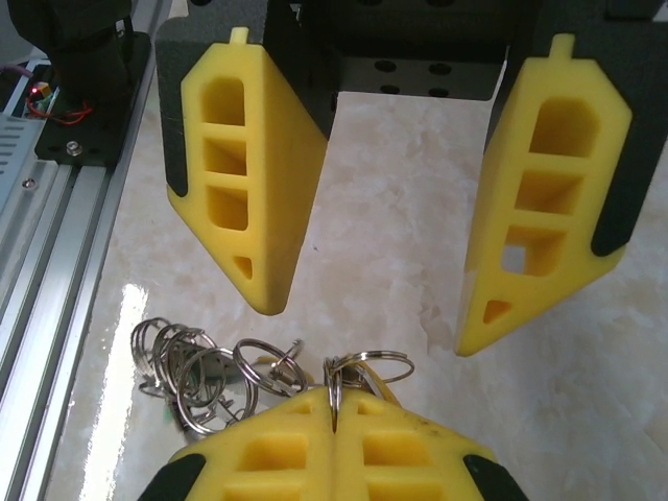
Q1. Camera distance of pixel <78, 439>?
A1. Its depth is about 270 millimetres.

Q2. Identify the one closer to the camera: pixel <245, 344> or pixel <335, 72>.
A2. Looks like pixel <335, 72>.

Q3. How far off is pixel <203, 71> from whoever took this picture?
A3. Depth: 87 millimetres.

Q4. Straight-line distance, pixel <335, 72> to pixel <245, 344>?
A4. It comes to 234 millimetres.

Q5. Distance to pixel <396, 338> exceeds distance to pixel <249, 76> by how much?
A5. Approximately 254 millimetres.

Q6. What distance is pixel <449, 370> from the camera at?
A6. Somewhere near 332 millimetres.

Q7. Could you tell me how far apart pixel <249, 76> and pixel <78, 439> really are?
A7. Just about 289 millimetres.

